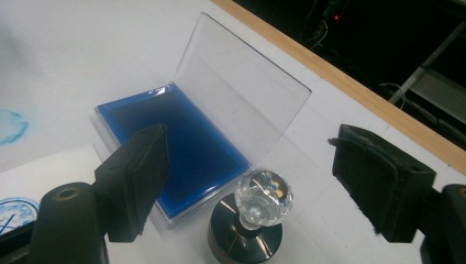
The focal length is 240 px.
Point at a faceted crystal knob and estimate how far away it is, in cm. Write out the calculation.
Location: (263, 193)
Opposite edges: (257, 169), (269, 226)
Span in the image = √((269 − 257)² + (226 − 169)²) = 58 px
Actual span ≈ 3.2 cm
Depth = focal length × actual span ÷ span in the image = 240 × 3.2 ÷ 58 = 13.2 cm
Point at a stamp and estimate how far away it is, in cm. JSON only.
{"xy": [18, 207], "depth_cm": 16.8}
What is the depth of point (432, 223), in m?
0.062
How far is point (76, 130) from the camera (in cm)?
22.1
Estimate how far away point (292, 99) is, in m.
0.193
